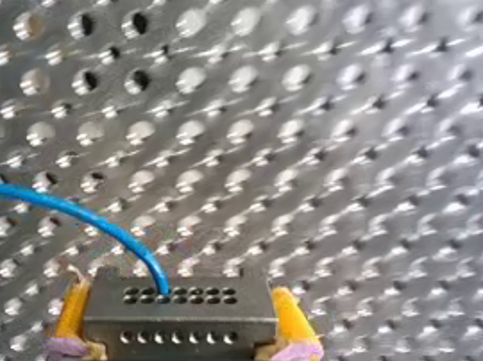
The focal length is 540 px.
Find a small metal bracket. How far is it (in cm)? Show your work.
Location: (204, 322)
Edge pixels: (86, 313), (274, 313)
Apparent size = 274 - 86 = 188 px
Actual size ≈ 4.0 cm
Depth = focal length · actual size / apparent size = 540 · 4.0 / 188 = 11.5 cm
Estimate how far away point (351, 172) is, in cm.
21.6
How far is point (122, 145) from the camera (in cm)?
21.5
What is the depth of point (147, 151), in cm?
21.6
